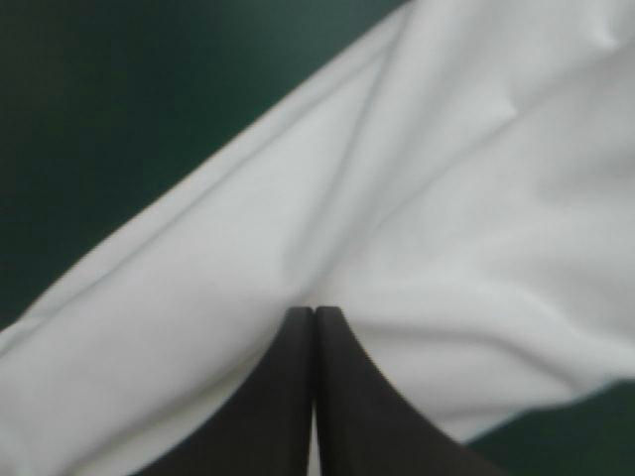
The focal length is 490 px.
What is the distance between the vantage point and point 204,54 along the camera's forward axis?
167 millimetres

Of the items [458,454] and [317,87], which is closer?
[458,454]

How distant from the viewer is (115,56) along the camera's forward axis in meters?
0.17

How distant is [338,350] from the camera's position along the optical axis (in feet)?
0.31

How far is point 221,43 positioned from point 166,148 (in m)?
0.04

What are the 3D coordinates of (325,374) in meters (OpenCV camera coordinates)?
(0.002, 0.029, 0.088)

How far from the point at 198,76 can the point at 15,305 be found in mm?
116

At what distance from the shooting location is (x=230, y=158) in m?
0.17

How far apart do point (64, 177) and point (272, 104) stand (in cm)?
8.4

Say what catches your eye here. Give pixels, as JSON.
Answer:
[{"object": "T-shirt", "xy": [446, 198]}]

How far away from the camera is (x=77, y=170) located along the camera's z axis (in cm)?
18.2

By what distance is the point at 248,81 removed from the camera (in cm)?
16.7

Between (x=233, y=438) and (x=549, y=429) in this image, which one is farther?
(x=549, y=429)

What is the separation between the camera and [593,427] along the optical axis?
180 mm

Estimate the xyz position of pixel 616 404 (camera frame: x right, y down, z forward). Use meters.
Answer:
(0.108, 0.068, 0.177)

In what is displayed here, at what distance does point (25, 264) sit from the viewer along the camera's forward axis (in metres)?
0.20

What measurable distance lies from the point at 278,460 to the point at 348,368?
0.03m
